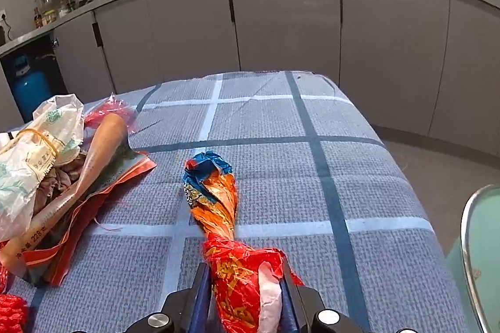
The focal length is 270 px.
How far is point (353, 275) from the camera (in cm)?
14.3
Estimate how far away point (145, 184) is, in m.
0.223
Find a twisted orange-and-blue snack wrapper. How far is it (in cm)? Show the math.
Location: (246, 274)
Edge pixels: (212, 284), (282, 264)
Span in the image = sqrt((282 - 212)**2 + (284 - 264)**2) = 73 px
Physical span ~ 3.0 cm
Depth = focal length * physical span / span in the image = 270 * 3.0 / 73 = 11.1 cm
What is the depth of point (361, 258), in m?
0.150
